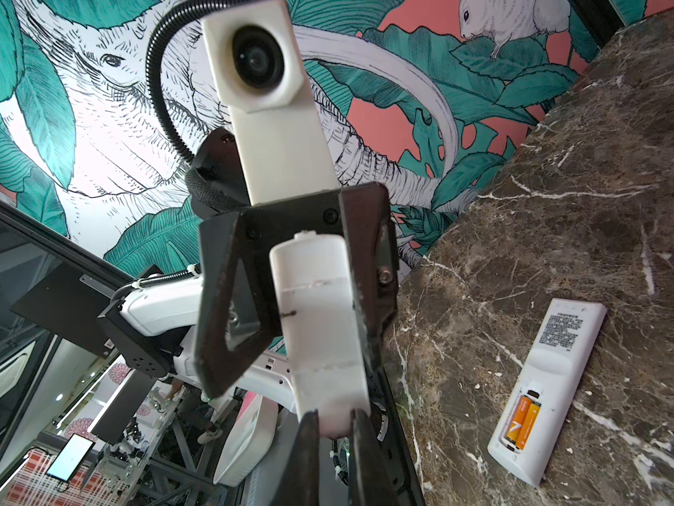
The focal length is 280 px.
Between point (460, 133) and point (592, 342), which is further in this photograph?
point (460, 133)

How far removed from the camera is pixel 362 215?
114 mm

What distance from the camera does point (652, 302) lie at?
276 millimetres

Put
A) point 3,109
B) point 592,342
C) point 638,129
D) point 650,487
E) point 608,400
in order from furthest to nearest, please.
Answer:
point 3,109, point 638,129, point 592,342, point 608,400, point 650,487

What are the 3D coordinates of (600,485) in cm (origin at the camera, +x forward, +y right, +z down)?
(23.2, 21.9, 18.0)

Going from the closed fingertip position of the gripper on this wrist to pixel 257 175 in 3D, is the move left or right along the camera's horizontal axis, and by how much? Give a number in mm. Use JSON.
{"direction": "left", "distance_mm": 35}

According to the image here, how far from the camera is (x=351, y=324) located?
9.4cm

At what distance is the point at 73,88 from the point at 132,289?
17.66 inches

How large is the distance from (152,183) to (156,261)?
0.175 metres

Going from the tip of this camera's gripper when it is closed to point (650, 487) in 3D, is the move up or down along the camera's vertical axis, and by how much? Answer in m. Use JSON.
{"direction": "down", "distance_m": 0.111}

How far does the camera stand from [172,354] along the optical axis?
14.86 inches

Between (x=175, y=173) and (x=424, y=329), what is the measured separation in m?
0.591

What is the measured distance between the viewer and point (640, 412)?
0.785 feet

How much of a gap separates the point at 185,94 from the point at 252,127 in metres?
0.554

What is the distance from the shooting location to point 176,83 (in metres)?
0.552

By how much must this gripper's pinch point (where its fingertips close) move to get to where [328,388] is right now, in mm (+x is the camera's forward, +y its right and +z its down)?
(3, 0, -10)

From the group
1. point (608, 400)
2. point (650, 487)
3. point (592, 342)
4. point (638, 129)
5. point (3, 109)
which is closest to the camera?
point (650, 487)

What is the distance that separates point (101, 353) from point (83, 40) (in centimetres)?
65.6

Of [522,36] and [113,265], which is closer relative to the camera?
[522,36]

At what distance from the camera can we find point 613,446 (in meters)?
0.240

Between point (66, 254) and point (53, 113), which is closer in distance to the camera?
point (53, 113)

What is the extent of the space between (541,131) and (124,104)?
0.811 meters

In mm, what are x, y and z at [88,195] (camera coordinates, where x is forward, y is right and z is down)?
(609, -542, -117)

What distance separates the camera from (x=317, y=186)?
0.462 ft

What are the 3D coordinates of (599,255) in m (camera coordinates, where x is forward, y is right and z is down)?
(0.339, 0.308, 0.003)

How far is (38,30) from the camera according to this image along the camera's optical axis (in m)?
0.509

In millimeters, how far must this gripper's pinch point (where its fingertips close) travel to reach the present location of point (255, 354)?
44
